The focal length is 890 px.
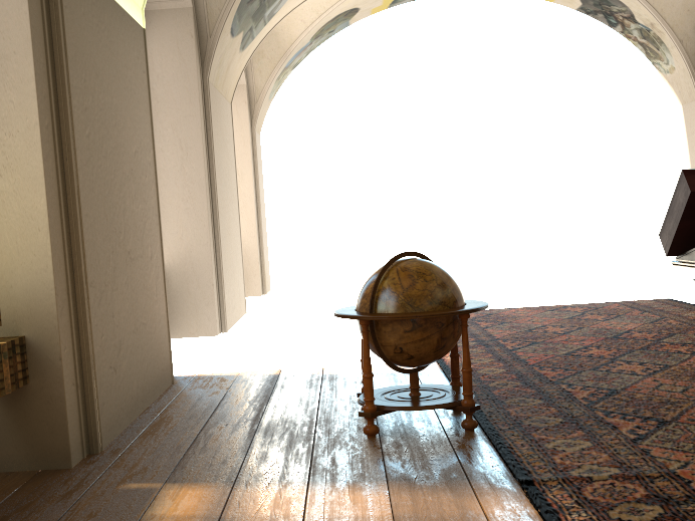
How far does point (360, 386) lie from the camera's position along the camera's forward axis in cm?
924

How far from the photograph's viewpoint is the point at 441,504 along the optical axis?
527 cm

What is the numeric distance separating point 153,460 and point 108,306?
1580 millimetres

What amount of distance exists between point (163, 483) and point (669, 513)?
326 centimetres

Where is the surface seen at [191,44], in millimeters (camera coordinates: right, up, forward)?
(-2476, 3410, 14242)

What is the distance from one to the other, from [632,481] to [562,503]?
61 centimetres

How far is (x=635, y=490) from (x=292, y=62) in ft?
63.1

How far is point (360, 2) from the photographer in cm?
2201

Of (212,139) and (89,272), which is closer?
(89,272)

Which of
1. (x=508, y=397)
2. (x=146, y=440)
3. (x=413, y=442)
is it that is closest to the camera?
(x=413, y=442)

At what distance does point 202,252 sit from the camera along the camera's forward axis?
14.4 m

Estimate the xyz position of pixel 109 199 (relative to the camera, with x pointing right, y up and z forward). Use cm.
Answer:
(-212, 55, 794)

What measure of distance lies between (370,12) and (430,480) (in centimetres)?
1952

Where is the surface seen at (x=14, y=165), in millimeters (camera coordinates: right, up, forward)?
(-2433, 696, 6480)

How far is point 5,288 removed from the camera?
6518mm

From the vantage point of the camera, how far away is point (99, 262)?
7451 mm

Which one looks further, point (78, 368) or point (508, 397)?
point (508, 397)

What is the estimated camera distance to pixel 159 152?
14.3m

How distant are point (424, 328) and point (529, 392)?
187cm

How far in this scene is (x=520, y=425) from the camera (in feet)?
23.1

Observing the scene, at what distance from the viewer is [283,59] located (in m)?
21.9

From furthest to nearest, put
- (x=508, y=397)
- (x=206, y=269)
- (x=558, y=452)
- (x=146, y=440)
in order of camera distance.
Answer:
1. (x=206, y=269)
2. (x=508, y=397)
3. (x=146, y=440)
4. (x=558, y=452)

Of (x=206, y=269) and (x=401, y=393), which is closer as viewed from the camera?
(x=401, y=393)
